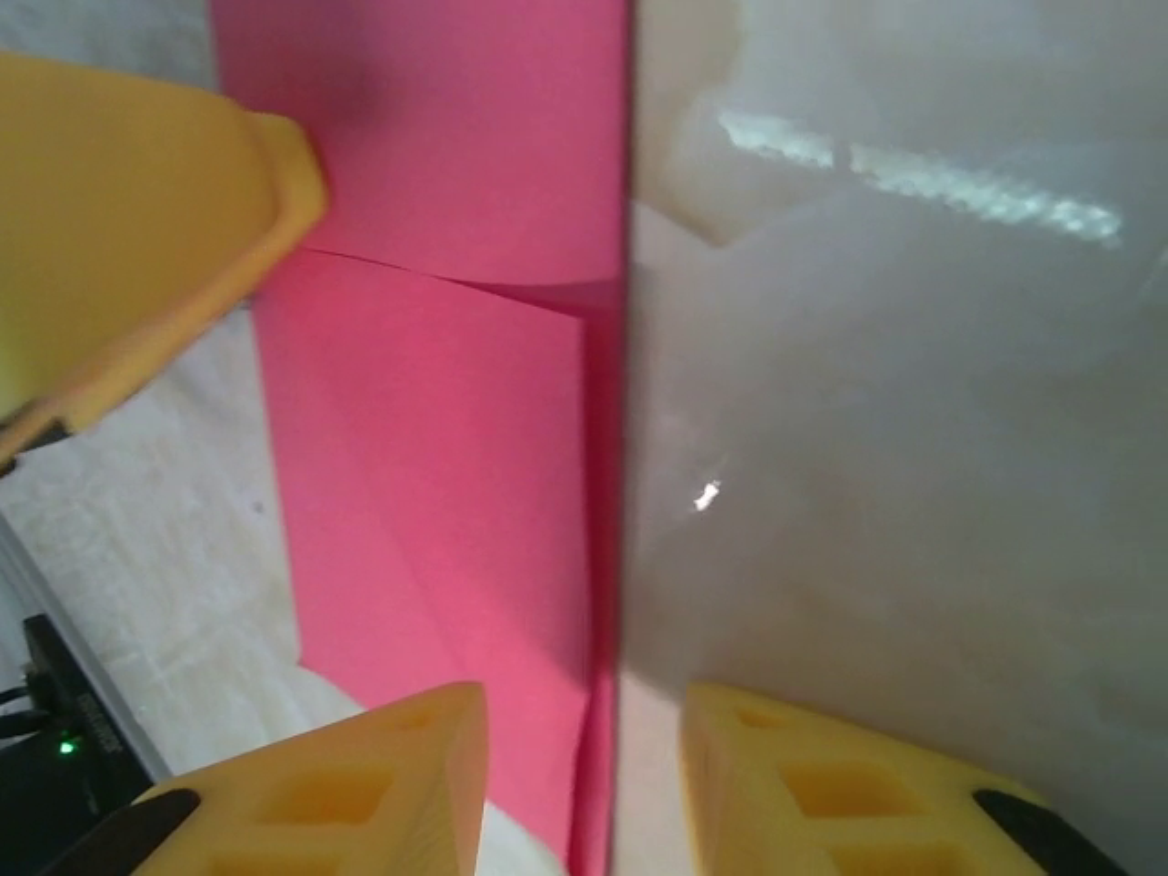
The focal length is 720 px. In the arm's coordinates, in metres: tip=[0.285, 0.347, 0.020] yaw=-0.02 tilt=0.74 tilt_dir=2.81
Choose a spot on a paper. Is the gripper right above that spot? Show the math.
Paper: pixel (438, 420)
Spot straight below the gripper: (631, 687)
Offset right in the picture ≈ -0.037 m
Offset up in the picture ≈ 0.033 m
Picture right, in the arm's axes = (cos(yaw), sin(yaw)) = (cos(-0.02), sin(-0.02)) = (1.000, -0.020)
Picture up, in the arm's axes = (-sin(yaw), cos(yaw)) = (0.020, 1.000)
Move = offset right · picture right + offset up · picture up = -0.037 · (1.000, -0.020) + 0.033 · (0.020, 1.000) = (-0.036, 0.034) m
Target = tip + move = (0.285, 0.347) + (-0.036, 0.034) = (0.249, 0.381) m
Length of the move = √((-0.036)² + 0.034²) = 0.050 m
Lined up (within 0.02 m)? 0.050 ≥ 0.02, so no
